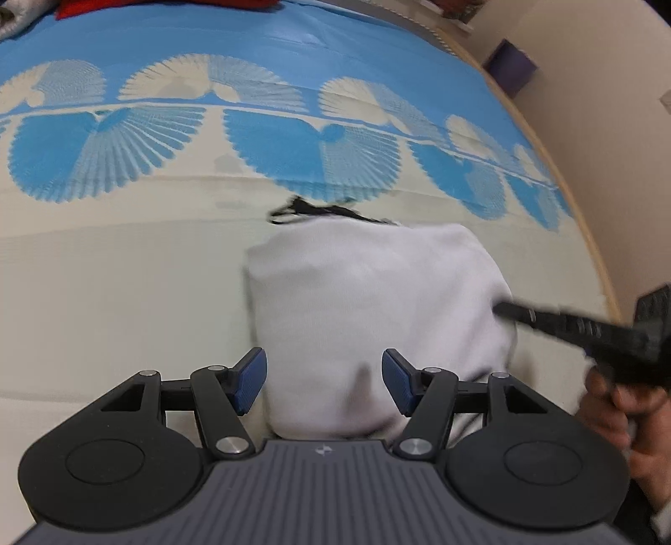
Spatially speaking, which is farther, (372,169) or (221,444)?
(372,169)

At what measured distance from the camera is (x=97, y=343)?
0.174 meters

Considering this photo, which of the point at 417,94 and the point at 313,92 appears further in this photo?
the point at 417,94

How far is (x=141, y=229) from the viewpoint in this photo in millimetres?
222

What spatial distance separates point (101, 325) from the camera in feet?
0.593

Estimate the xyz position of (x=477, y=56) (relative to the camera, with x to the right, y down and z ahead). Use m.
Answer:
(0.675, -1.008, 1.011)

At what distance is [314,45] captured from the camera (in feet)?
1.533

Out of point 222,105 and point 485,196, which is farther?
point 485,196

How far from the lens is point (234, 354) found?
21.9cm

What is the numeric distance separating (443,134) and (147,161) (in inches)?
19.76

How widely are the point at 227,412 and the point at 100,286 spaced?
0.643 feet

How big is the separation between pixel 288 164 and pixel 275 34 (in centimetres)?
34.9

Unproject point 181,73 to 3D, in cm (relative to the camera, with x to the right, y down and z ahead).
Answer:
(-20.3, -27.7, 31.3)

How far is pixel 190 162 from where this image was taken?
0.900 feet

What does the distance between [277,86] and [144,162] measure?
0.229 meters

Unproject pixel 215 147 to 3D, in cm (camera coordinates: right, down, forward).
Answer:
(-12.4, -14.1, 29.6)

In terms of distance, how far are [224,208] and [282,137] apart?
13.4 cm

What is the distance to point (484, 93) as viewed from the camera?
768 millimetres

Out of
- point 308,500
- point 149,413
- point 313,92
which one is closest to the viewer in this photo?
point 308,500

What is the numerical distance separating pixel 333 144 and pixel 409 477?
388 millimetres

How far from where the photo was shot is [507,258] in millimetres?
446

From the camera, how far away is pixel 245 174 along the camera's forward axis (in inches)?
11.73

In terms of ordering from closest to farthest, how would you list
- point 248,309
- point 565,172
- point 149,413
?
point 149,413, point 248,309, point 565,172
